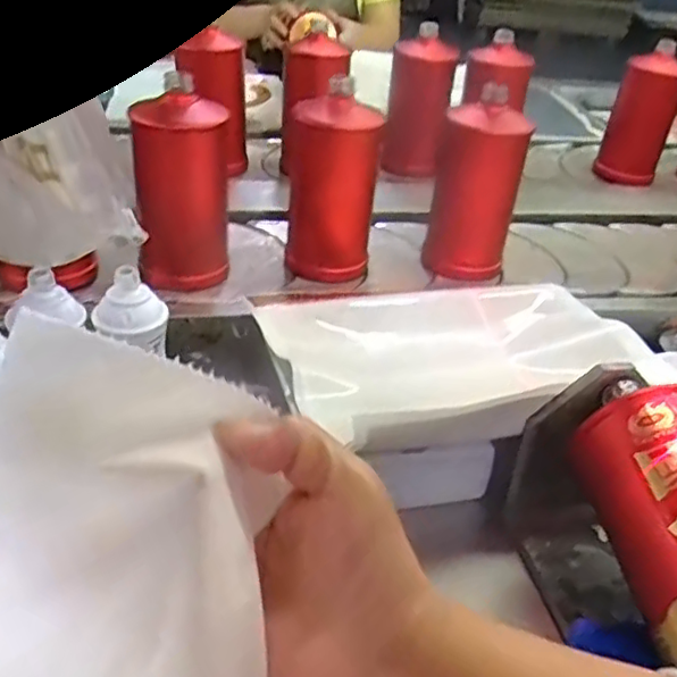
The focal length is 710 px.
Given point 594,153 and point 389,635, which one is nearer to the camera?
point 389,635

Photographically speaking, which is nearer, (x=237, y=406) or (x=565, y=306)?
(x=237, y=406)

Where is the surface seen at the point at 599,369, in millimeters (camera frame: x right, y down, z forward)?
(165, 20, 447)

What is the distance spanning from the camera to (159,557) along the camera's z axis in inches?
9.21

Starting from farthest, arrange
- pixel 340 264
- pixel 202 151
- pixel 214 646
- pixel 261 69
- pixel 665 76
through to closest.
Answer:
pixel 261 69, pixel 665 76, pixel 340 264, pixel 202 151, pixel 214 646

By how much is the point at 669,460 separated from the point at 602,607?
12.1cm

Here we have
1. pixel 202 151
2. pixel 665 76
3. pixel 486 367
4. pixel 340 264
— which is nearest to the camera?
pixel 486 367

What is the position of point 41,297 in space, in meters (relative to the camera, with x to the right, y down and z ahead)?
(-0.217, -0.030, 0.517)

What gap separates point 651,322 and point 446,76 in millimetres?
417

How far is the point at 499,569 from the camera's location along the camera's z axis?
0.477 meters

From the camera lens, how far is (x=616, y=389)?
1.456 ft

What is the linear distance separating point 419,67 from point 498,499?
23.99 inches

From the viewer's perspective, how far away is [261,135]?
106.0 cm

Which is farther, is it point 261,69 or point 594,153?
point 261,69

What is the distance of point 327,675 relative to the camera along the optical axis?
0.242 metres

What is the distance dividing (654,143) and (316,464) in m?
0.999

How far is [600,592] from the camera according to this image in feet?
1.443

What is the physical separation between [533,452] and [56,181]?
34.9 cm

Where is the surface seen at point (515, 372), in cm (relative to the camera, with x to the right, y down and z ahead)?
(14.5, 2.8, 58.2)

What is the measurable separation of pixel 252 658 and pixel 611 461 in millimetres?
237

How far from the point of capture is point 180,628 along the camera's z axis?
0.233m

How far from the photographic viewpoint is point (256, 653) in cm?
23.9

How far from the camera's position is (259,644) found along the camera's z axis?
9.45 inches
